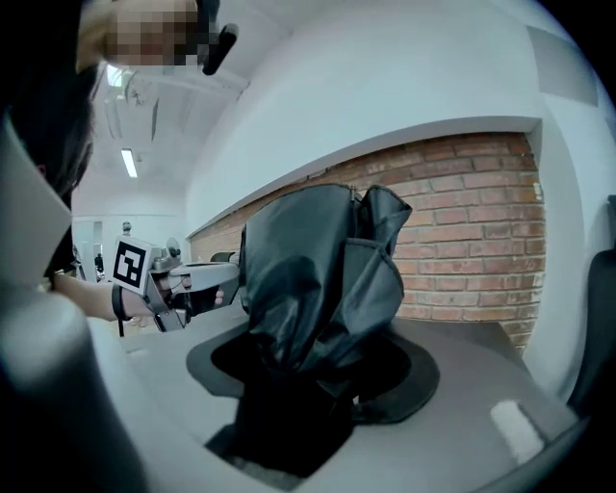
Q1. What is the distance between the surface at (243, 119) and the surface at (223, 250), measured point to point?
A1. 142.1 cm.

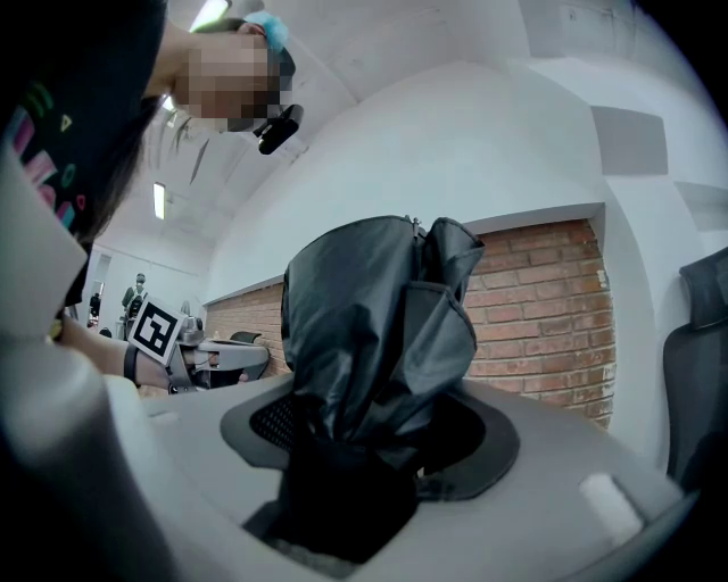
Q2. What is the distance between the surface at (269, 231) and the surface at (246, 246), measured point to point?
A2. 57.7 cm.

